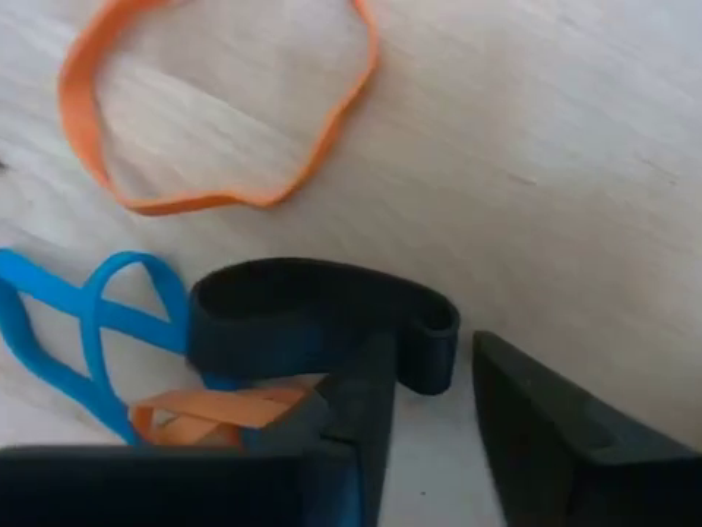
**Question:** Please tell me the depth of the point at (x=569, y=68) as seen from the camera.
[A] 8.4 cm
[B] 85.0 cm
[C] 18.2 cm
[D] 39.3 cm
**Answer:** [A]

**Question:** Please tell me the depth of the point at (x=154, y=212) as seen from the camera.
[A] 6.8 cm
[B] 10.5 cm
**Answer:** [B]

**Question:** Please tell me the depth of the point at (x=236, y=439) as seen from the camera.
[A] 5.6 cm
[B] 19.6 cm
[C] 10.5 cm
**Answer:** [C]

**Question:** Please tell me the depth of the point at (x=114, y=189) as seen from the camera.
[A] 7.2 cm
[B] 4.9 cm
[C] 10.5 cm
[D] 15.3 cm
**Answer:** [C]

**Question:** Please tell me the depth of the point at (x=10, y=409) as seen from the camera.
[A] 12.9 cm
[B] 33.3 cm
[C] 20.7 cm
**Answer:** [A]

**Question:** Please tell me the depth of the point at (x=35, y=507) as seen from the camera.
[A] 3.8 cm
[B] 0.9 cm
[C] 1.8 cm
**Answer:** [A]

